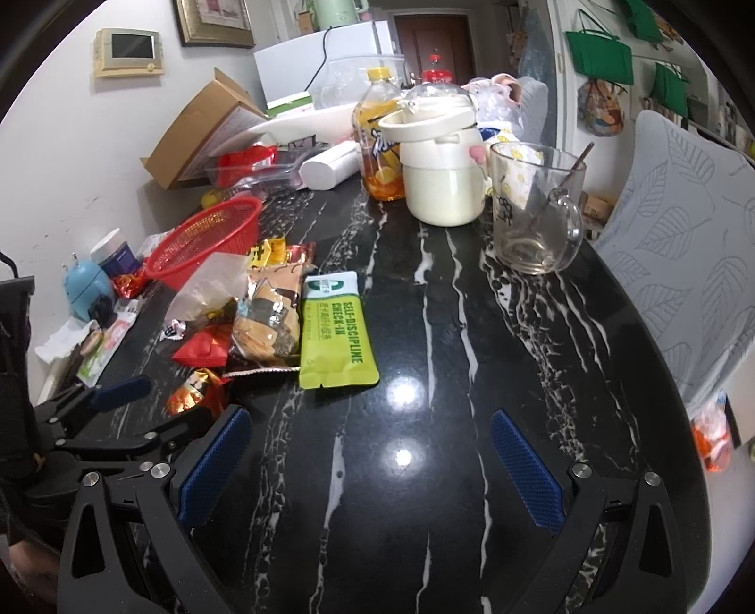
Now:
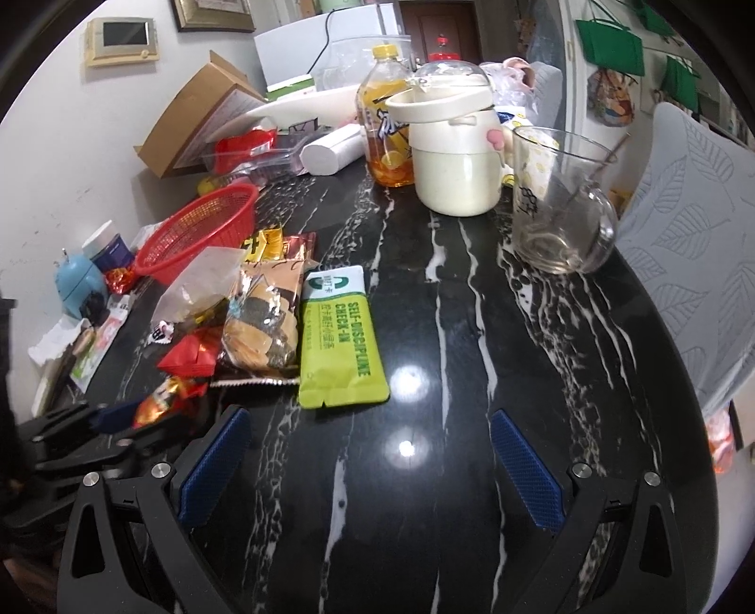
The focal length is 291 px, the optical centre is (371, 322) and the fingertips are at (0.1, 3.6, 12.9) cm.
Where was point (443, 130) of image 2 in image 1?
[430, 148]
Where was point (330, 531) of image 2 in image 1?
[329, 500]
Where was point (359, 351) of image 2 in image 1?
[353, 342]
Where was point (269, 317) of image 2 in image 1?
[274, 314]
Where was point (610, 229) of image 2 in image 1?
[576, 230]
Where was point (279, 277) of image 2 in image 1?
[280, 280]
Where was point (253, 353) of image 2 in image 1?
[261, 346]
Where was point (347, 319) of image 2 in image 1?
[342, 316]
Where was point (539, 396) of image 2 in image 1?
[516, 379]
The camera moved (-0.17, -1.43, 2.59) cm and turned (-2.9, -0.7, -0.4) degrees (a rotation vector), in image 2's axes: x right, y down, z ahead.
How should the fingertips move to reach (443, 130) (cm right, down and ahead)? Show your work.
Match in image 1: (430, 148)
Lens distortion: too large to triangulate
Estimated depth ≈ 20.4 cm
Right of the camera ≈ 6.1 cm
Down from the camera ≈ -16.5 cm
From the fingertips = (right, down, depth) - fingertips = (6.1, -16.5, 20.4) - (0.1, 3.6, 12.9) = (6.0, -20.1, 7.5) cm
Would the fingertips close on that exact spot? no
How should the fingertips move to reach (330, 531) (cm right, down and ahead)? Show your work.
Match in image 1: (329, 500)
Lens distortion: too large to triangulate
Estimated depth ≈ 12.1 cm
Right of the camera ≈ -2.1 cm
Down from the camera ≈ 10.8 cm
From the fingertips = (right, down, depth) - fingertips = (-2.1, 10.8, 12.1) - (0.1, 3.6, 12.9) = (-2.2, 7.2, -0.8) cm
Would the fingertips close on that exact spot? no
